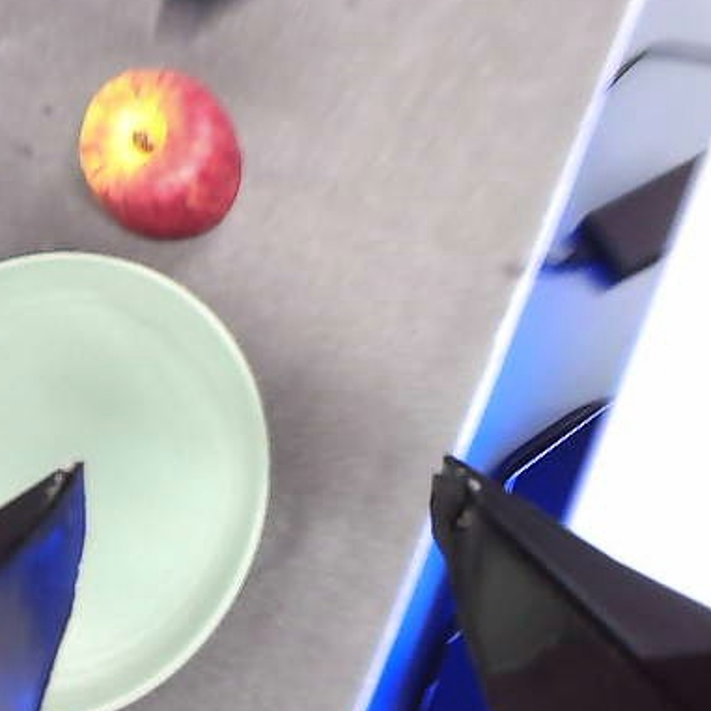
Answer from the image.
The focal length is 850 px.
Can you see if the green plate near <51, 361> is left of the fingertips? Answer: Yes.
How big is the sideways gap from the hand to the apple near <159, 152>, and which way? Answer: The side-to-side move that centers the gripper on the apple near <159, 152> is 43 millimetres left.
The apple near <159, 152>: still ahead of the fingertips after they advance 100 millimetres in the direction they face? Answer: Yes.
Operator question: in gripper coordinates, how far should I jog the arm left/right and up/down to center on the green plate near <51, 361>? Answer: Aligning the claw with the green plate near <51, 361> in the end effector's frame takes 99 millimetres left and 87 millimetres down.
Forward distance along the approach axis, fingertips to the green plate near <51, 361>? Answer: In the pointing direction, the distance still to close between the jaws and the green plate near <51, 361> is 251 millimetres.
